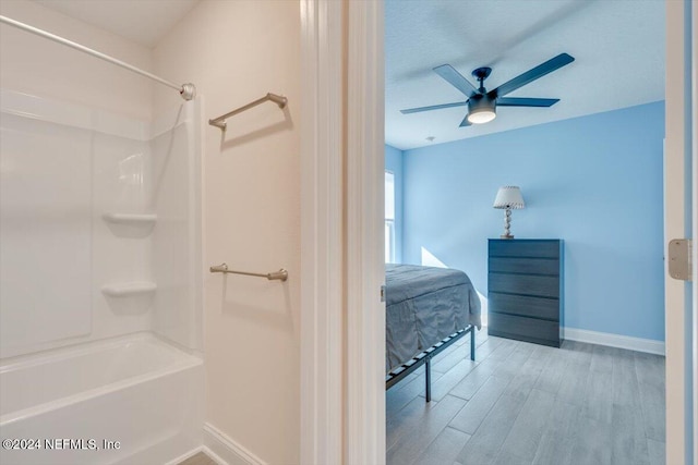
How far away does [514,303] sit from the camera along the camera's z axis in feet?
11.4

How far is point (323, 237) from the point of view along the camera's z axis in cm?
107

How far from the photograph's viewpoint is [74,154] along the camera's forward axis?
6.21 ft

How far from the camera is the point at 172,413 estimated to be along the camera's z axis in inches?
62.1

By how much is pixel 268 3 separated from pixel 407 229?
3930 millimetres

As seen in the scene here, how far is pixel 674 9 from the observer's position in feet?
2.19

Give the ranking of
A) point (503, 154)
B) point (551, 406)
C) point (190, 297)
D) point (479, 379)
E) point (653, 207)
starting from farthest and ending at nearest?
point (503, 154)
point (653, 207)
point (479, 379)
point (551, 406)
point (190, 297)

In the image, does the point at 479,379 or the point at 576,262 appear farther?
the point at 576,262

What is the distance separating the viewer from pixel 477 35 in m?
2.07

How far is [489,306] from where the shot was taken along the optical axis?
12.1ft

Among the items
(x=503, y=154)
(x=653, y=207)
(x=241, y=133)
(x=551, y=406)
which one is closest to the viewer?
(x=241, y=133)

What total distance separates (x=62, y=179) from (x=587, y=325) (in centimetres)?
470

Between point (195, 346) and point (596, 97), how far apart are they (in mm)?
3873

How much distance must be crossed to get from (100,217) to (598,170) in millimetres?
4447

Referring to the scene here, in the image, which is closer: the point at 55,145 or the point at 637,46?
the point at 55,145

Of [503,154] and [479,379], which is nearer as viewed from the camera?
[479,379]

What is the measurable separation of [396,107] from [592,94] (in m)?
1.77

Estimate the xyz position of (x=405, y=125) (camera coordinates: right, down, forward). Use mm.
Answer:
(667, -1270, 3793)

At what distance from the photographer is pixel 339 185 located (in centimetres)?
108

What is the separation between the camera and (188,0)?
1721 millimetres

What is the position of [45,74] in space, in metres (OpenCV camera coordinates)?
(-1.73, -0.90, 1.82)

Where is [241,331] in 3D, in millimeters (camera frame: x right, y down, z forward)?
(-495, 457, 1471)

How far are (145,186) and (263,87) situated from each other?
4.39 feet
